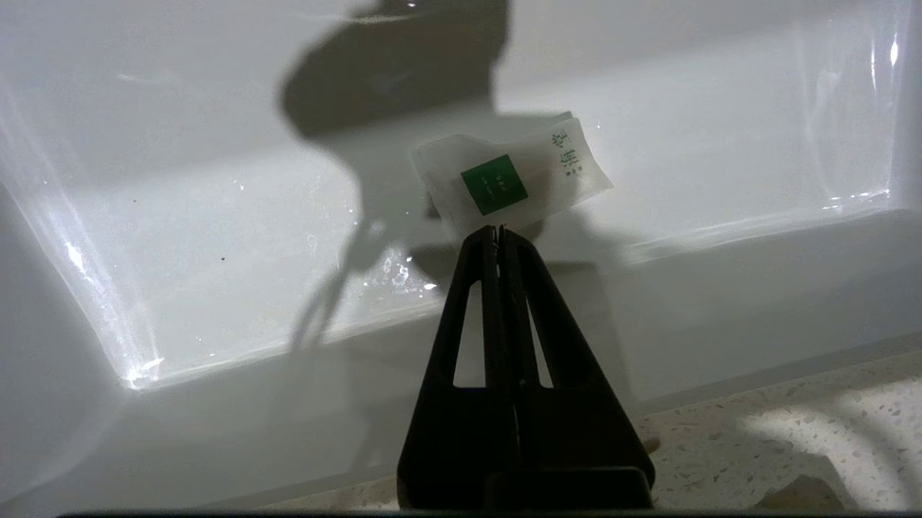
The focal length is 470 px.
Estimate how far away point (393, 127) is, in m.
0.26
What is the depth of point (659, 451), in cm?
17.5
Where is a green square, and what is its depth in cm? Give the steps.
Pixel: (491, 178)
Opposite edges: (470, 194), (517, 175)
Apparent size = √((517 - 470)² + (194 - 175)²) = 51 px
Actual size ≈ 2.7 cm
Distance from the camera = focal length · actual size / apparent size = 470 · 2.7 / 51 = 24.9 cm
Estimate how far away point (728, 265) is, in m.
0.27
